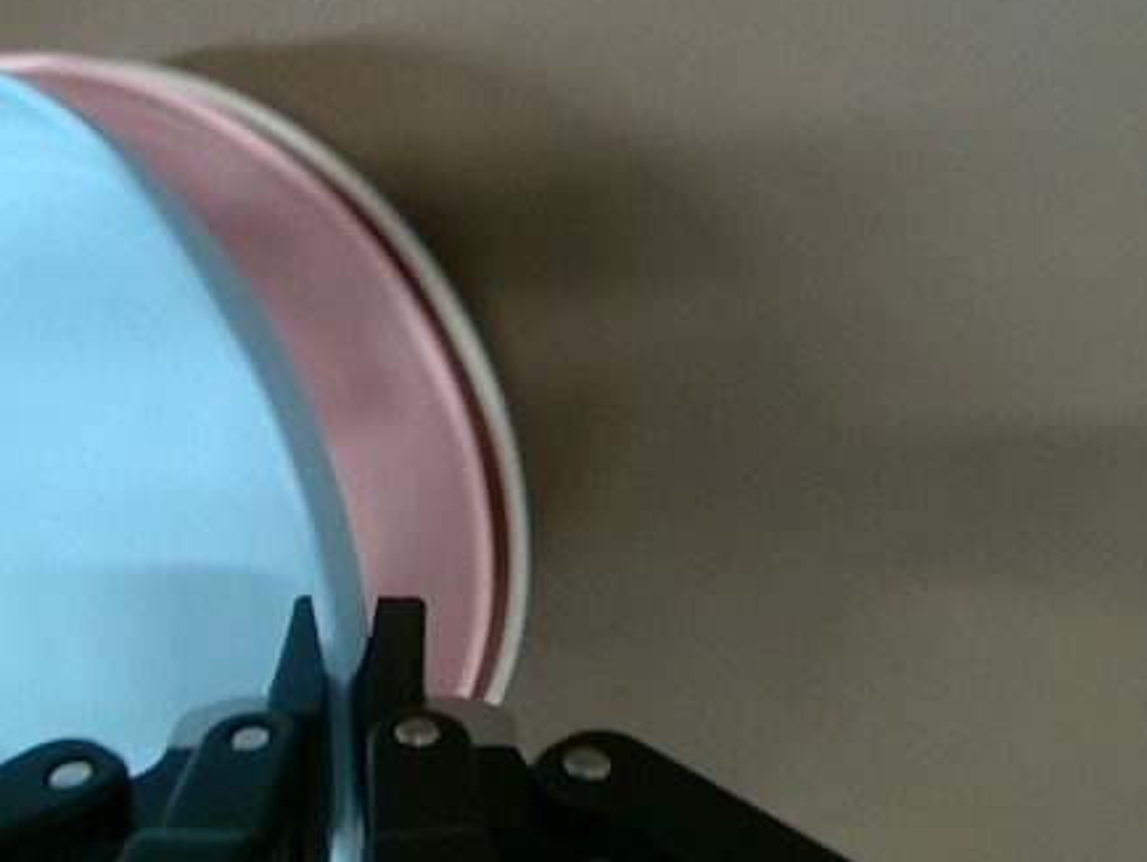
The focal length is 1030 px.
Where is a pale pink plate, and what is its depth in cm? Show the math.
Location: (368, 345)
Edge pixels: (141, 67), (522, 604)
Apparent span = √((522 - 141)² + (604 - 67)²) = 658 px
Actual span ≈ 14.2 cm
Distance = focal length × actual span / apparent span = 1030 × 14.2 / 658 = 22.2 cm
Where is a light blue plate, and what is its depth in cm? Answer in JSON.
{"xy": [27, 490], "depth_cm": 21.6}
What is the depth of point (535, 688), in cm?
23.3
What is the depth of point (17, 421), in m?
0.21
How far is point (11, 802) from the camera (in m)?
0.10
